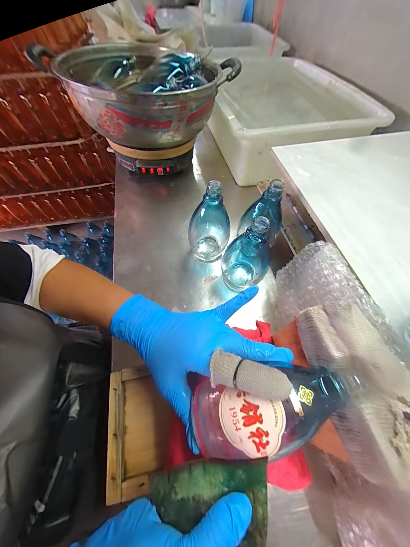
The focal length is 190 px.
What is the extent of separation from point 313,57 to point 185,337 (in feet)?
3.88

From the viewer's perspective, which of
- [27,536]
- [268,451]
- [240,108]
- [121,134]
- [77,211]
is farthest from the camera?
[77,211]

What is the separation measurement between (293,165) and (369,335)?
0.990 feet

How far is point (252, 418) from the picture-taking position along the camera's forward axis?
142 millimetres

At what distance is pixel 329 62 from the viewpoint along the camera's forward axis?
702 millimetres

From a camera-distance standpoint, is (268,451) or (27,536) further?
(27,536)

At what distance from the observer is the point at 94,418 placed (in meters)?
0.26

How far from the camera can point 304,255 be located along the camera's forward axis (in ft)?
0.81

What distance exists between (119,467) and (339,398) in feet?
0.76

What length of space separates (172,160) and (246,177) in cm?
19.7

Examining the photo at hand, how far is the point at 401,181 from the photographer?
29.6cm

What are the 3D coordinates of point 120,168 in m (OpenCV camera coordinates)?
(-0.234, -0.289, 0.522)

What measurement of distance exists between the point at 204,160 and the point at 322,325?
613 mm

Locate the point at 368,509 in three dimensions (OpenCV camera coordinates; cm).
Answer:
(14.3, 20.6, 16.5)

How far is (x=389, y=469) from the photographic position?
0.13 m

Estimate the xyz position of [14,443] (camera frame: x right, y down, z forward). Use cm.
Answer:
(-15.0, 13.4, 14.9)

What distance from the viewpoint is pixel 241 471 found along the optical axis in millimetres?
142

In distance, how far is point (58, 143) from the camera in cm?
84.3

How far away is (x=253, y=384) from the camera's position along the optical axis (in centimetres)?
14.3

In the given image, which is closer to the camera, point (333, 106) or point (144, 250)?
point (144, 250)

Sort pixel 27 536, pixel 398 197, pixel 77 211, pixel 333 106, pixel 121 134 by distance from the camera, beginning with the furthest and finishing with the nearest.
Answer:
1. pixel 77 211
2. pixel 333 106
3. pixel 121 134
4. pixel 398 197
5. pixel 27 536

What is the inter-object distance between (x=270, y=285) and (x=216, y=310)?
0.584 feet

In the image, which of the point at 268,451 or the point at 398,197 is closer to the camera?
the point at 268,451
